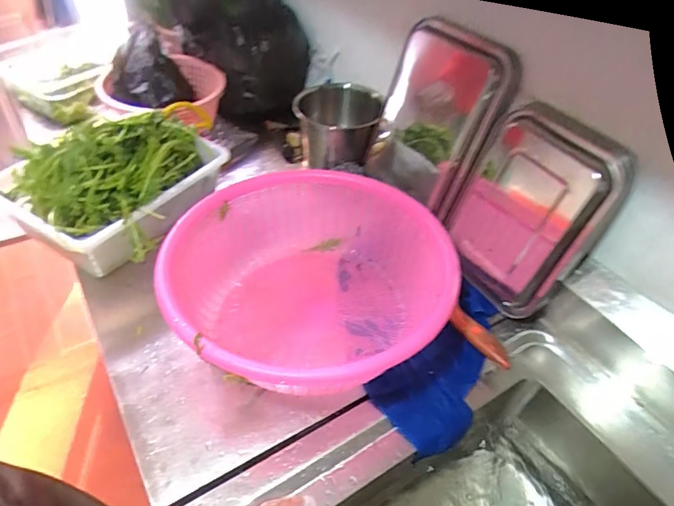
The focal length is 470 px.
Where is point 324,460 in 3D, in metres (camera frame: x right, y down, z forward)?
(-0.015, 0.239, 0.541)

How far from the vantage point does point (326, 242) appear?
0.774m

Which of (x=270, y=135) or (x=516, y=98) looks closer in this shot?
(x=516, y=98)

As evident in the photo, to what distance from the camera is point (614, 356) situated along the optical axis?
641 millimetres

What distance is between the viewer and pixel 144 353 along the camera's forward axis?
620 mm

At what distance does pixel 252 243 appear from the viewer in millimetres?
755

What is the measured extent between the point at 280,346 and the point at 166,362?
0.147m

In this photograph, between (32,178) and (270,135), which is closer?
(32,178)

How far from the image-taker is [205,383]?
594 mm

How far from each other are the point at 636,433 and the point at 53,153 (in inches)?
35.75

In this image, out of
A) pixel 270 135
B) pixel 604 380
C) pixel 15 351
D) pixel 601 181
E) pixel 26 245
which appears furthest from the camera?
pixel 26 245

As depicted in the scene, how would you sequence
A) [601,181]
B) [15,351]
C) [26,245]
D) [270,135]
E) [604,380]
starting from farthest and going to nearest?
[26,245]
[15,351]
[270,135]
[604,380]
[601,181]

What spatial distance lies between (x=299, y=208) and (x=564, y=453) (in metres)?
0.539

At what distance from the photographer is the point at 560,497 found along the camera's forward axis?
0.672 m

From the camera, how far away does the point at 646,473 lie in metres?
0.607

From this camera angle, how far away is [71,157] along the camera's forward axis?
27.96 inches

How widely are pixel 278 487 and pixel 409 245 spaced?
365mm

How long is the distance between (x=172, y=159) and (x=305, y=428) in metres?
0.491

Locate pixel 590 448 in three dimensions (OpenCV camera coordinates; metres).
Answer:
(0.353, 0.272, 0.656)

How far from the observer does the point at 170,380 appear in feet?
1.957

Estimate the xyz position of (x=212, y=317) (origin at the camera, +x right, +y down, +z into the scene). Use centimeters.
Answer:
(-17.5, 9.1, 66.0)

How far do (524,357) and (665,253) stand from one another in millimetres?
221
